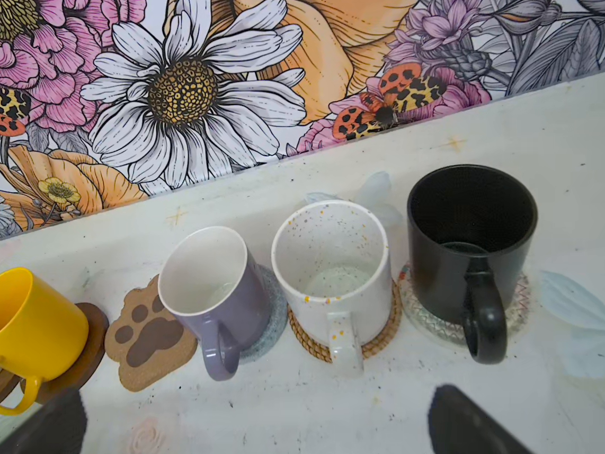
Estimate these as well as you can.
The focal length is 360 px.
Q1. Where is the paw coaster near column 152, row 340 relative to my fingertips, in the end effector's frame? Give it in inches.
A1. 4.4 in left, 8.5 in down, 8.9 in forward

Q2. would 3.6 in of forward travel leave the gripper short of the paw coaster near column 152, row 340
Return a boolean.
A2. true

